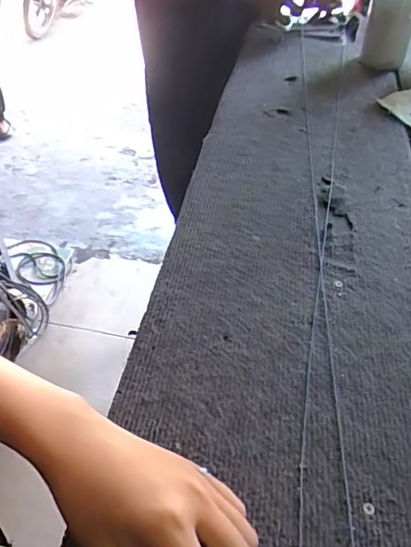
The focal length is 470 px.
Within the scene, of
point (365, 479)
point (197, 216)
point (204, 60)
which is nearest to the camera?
point (365, 479)

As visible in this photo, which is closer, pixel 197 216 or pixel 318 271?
pixel 318 271

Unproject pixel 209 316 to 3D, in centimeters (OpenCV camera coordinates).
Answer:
(0.3, 3.7, 39.8)

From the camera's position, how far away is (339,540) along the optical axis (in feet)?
0.899

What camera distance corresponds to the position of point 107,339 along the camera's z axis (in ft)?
5.437

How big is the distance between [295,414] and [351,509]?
0.069m

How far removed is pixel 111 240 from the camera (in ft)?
6.741

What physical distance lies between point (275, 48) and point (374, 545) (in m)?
0.768

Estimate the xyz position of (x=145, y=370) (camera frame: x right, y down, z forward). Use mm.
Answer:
(-46, 75, 360)

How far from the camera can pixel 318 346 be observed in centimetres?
37.5

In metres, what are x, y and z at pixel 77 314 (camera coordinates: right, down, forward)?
(-0.481, 0.156, 1.756)

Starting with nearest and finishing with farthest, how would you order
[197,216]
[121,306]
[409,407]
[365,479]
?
[365,479], [409,407], [197,216], [121,306]

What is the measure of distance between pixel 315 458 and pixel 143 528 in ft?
0.439

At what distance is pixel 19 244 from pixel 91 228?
0.313 meters

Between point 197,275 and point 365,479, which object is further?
point 197,275

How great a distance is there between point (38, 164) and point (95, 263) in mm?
860

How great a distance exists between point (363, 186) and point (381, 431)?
299 millimetres

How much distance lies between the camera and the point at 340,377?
0.352m

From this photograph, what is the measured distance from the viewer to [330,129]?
2.047 feet

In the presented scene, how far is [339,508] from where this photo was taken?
11.31 inches

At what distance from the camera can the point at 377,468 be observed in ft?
0.998

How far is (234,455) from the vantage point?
311mm

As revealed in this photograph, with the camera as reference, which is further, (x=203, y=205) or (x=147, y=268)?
(x=147, y=268)
